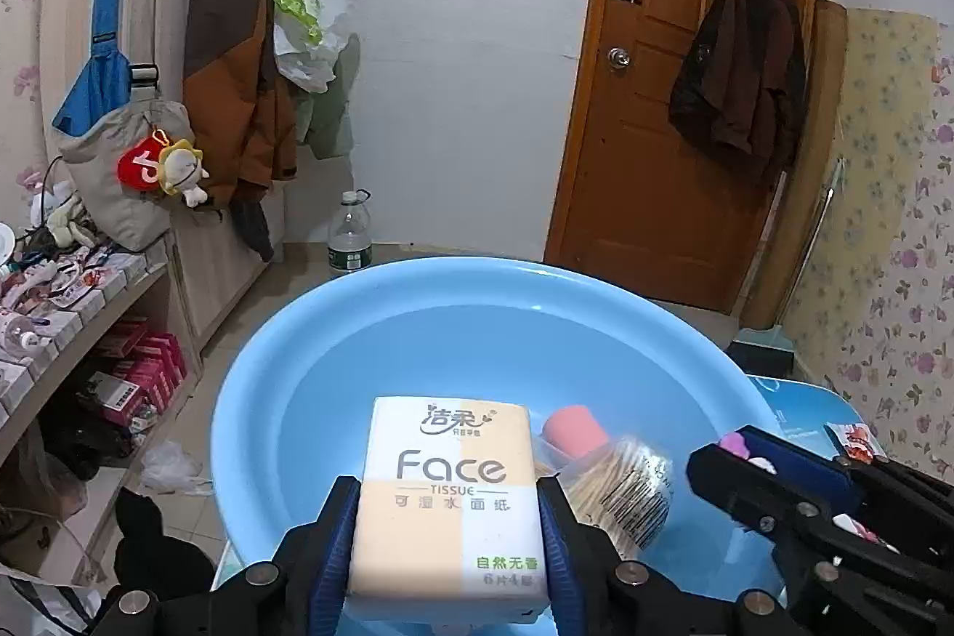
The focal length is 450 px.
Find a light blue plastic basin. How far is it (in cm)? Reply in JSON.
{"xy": [539, 337], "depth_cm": 28.1}
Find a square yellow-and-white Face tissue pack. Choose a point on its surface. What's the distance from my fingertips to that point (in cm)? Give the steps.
Where the fingertips would meet: pixel (446, 488), depth: about 13.1 cm
Square yellow-and-white Face tissue pack: pixel (446, 547), depth: about 9.7 cm
Ahead = object depth - fingertip depth = 9.7 - 13.1 = -3.4 cm
Right of the fingertips: about 0.0 cm
Down from the fingertips: about 0.5 cm
Distance = sqrt(ahead^2 + right^2 + down^2) = sqrt((-3.4)^2 + 0.0^2 + 0.5^2) = 3.4 cm
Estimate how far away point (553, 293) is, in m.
0.276
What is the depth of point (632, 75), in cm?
114.5
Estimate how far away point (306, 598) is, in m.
0.071
